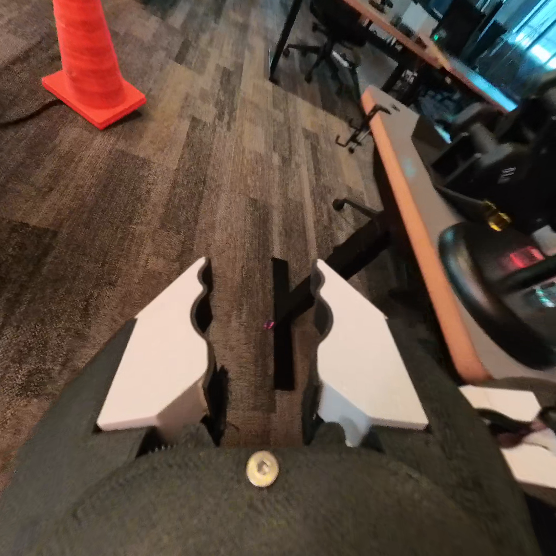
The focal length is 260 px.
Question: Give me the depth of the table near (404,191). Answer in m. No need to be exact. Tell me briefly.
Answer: Approximately 0.50 metres.

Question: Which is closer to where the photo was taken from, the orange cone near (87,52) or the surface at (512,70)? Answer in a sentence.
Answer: It's the orange cone near (87,52).

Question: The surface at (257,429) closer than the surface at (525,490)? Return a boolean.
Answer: False

